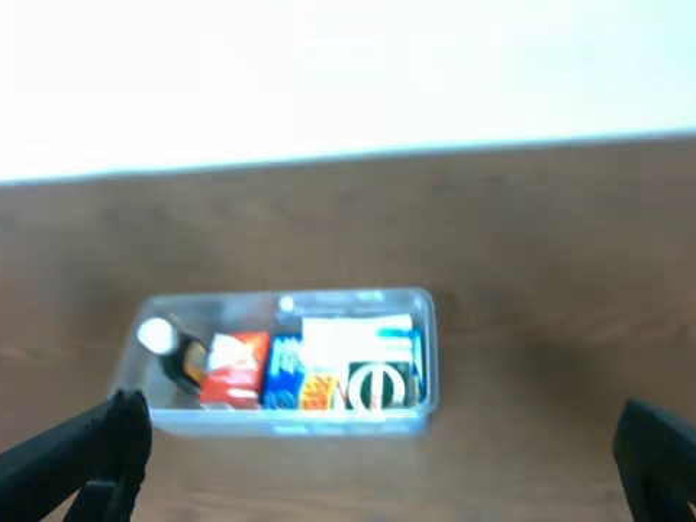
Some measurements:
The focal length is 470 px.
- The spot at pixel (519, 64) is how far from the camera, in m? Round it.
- 0.63 m
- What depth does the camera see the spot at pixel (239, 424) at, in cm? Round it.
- 51 cm
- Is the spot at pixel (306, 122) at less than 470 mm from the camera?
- no
